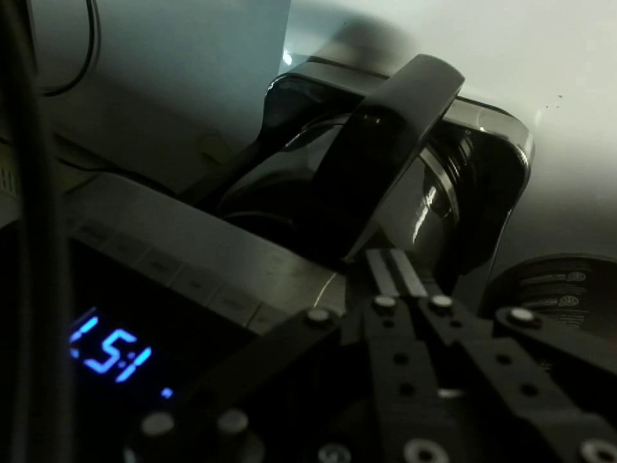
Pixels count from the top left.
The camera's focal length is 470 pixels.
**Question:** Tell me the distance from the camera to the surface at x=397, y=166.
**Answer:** 9.1 inches.

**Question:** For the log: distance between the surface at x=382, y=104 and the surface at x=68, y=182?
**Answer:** 25.3 inches.

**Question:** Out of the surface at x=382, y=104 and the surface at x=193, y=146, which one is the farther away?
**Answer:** The surface at x=193, y=146.

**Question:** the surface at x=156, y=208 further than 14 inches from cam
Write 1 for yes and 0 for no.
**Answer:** 0

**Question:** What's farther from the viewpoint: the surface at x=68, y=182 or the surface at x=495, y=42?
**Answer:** The surface at x=68, y=182.

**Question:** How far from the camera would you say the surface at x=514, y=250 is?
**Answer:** 15.5 inches.

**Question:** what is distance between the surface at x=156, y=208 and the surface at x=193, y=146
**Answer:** 19.8 inches.

